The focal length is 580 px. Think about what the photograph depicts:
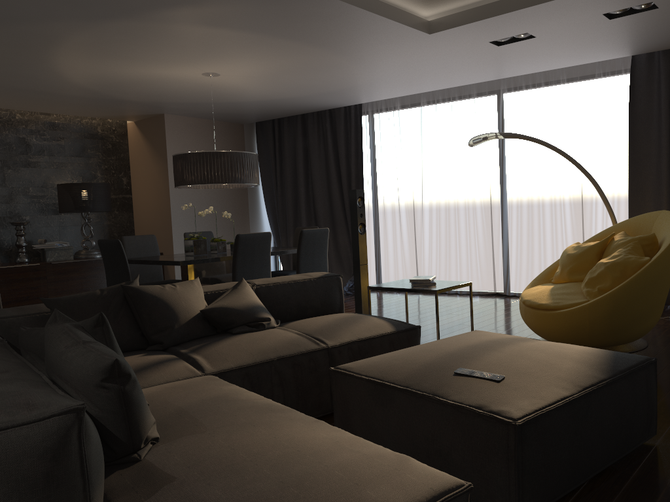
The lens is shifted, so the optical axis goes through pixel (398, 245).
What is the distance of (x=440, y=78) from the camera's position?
20.4ft

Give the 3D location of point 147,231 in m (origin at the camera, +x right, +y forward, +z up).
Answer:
(-3.46, 7.94, 0.19)

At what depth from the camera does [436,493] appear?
55.3 inches

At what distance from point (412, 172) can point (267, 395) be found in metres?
5.16

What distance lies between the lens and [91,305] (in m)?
2.90

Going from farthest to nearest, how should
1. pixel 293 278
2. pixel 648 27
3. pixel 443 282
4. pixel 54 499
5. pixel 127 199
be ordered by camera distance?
pixel 127 199
pixel 648 27
pixel 443 282
pixel 293 278
pixel 54 499

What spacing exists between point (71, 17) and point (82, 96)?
267cm

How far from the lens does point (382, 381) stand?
7.82ft

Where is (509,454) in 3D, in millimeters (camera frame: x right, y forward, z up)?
(366, 1900, -692)

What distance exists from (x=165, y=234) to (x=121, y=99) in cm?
191

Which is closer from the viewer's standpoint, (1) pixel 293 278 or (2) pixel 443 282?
(1) pixel 293 278

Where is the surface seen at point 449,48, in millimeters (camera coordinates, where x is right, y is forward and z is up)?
(450, 5068, 1733)

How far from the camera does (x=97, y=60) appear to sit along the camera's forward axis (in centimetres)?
495

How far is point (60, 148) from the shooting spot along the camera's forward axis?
7.38 meters

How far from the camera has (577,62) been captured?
18.9 feet

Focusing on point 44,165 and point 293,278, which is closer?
point 293,278

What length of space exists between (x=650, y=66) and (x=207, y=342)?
495 centimetres

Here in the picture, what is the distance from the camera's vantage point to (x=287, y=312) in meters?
3.76

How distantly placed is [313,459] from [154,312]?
1788mm

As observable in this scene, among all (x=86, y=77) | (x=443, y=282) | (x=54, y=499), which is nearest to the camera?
(x=54, y=499)

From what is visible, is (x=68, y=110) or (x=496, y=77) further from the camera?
(x=68, y=110)

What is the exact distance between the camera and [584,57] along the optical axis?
18.4 ft

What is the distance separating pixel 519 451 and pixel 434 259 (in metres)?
5.64
